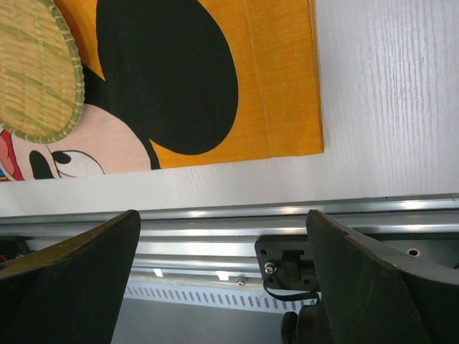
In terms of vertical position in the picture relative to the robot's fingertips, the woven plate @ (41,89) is further up.
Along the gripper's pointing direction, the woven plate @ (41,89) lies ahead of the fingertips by 18.6 cm.
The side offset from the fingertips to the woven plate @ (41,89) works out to 20.1 cm left.
